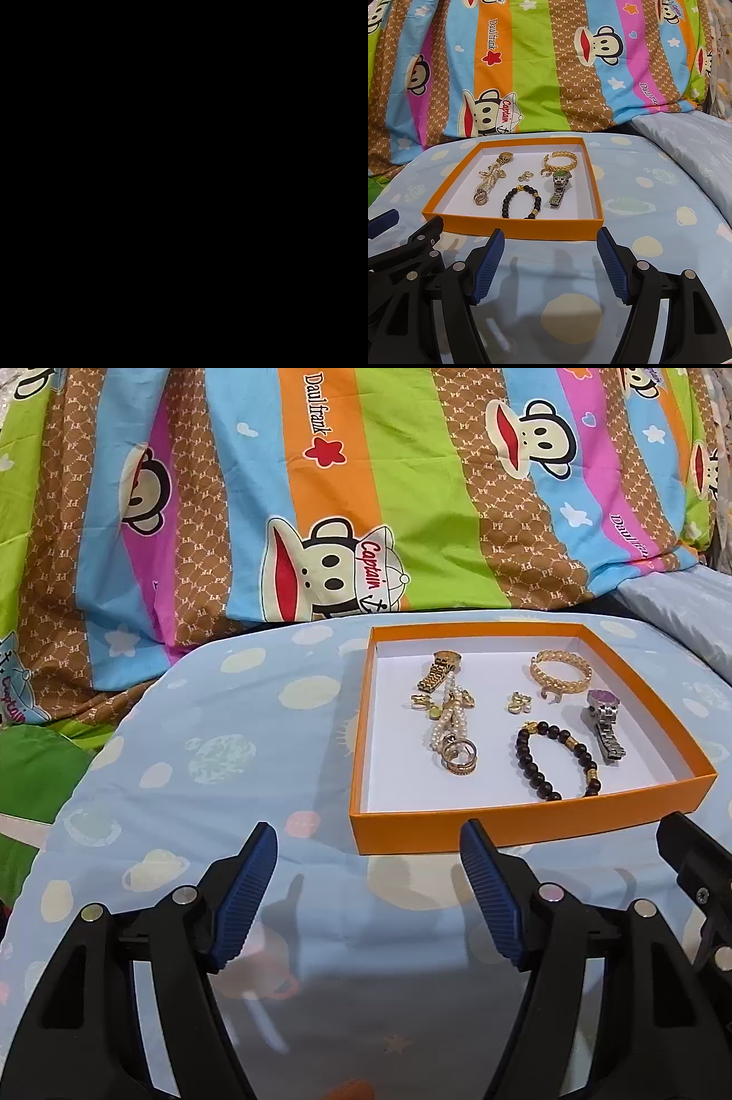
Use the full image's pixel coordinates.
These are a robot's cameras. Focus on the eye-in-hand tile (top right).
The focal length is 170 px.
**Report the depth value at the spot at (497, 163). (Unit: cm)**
29.4 cm.

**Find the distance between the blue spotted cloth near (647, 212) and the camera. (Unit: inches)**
7.5 in.

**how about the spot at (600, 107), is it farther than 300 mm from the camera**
Yep.

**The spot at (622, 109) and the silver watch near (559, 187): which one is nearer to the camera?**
The silver watch near (559, 187).

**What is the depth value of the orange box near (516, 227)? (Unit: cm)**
16.1 cm.

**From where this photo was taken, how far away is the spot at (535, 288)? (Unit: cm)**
12.8 cm.

